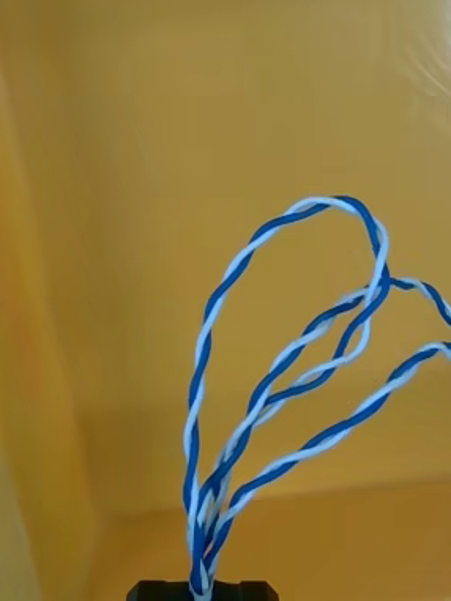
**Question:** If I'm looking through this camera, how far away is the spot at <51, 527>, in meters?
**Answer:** 0.220 meters

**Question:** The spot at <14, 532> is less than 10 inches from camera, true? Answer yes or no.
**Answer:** yes

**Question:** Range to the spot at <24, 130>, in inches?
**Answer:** 9.2 inches

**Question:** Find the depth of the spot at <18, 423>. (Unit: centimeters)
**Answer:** 20.7 centimeters

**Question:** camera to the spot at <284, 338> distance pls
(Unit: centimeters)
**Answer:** 25.3 centimeters

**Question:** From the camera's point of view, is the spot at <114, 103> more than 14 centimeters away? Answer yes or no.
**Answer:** yes

